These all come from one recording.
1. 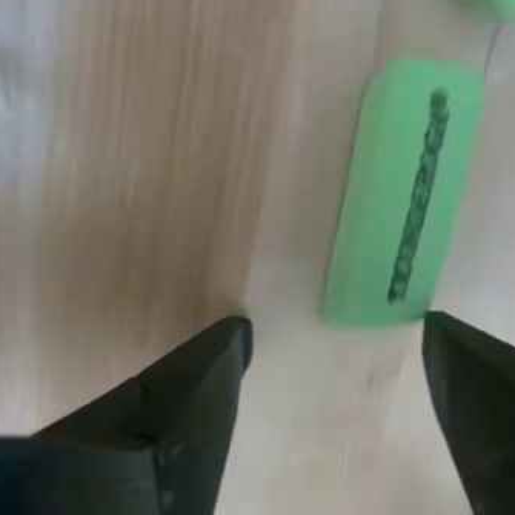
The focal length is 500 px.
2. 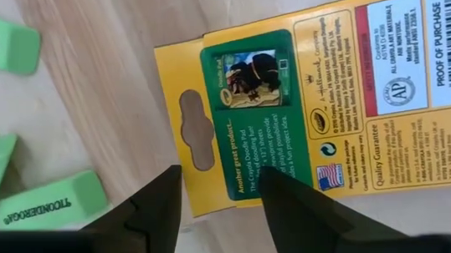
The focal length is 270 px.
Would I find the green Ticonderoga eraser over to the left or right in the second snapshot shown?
left
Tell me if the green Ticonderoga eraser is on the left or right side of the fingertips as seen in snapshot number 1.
right
